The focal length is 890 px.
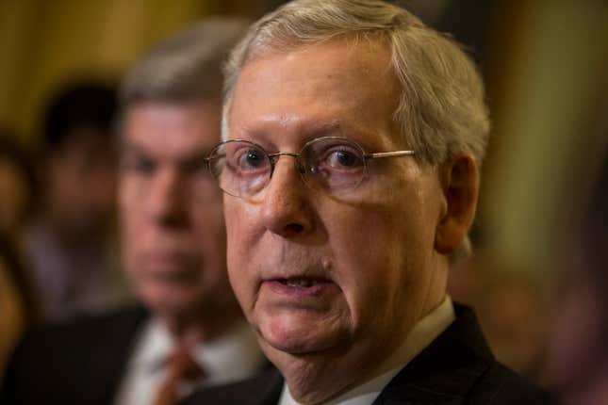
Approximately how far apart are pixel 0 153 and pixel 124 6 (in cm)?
332

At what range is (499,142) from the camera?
7.86m

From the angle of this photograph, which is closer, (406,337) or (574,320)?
(574,320)

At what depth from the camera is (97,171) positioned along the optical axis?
18.3 ft

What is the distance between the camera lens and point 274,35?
2178 mm

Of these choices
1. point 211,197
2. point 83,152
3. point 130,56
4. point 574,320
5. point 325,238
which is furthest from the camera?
point 130,56

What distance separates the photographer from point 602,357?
44.2 inches

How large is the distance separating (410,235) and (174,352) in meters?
1.79

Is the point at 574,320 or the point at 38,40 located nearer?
the point at 574,320

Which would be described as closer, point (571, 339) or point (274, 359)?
point (571, 339)

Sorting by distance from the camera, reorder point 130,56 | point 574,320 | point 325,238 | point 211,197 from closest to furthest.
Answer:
point 574,320, point 325,238, point 211,197, point 130,56

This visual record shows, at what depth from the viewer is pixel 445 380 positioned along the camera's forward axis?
2.06m

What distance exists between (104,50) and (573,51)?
4098 millimetres

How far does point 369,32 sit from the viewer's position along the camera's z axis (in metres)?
2.13

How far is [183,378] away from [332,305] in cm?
162

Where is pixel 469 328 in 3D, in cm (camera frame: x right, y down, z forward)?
(41, 31, 218)

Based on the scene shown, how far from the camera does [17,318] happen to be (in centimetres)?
381

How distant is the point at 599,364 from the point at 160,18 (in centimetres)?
680

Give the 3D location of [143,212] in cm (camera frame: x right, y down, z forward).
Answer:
(-64, 4, 355)

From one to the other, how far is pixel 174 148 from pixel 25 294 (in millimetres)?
1041

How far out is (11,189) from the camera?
14.7 feet

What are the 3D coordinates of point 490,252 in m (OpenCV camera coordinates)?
(1.22, 0.33, 5.83)

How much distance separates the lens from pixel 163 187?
3.46 metres
